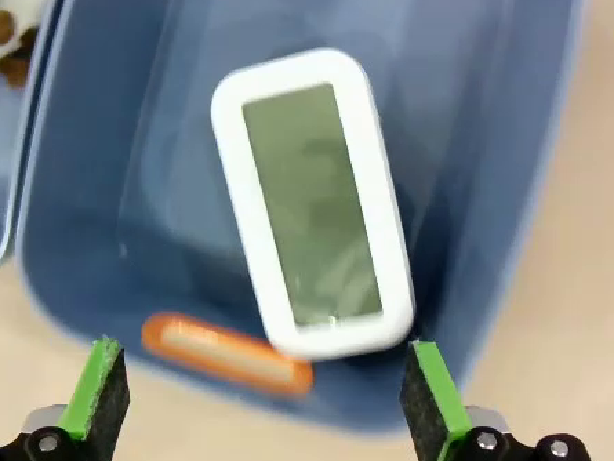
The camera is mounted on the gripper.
What's the grasp width for the digital clock near <313, 199>?
(a) 11.9 centimetres
(b) 7.0 centimetres
(c) 34.1 centimetres
(d) 20.1 centimetres
b
how long is the digital clock near <313, 199>
(a) 29.8 centimetres
(b) 44.0 centimetres
(c) 20.2 centimetres
(d) 13.7 centimetres
d
Find the depth of the digital clock near <313, 199>.
(a) 42.1 centimetres
(b) 21.4 centimetres
(c) 82.6 centimetres
(d) 162.0 centimetres
b
In this picture, how far from the camera is the basket near <507, 123>?
(a) 33.3 centimetres
(b) 20.6 centimetres
(c) 12.8 centimetres
(d) 7.9 centimetres
b
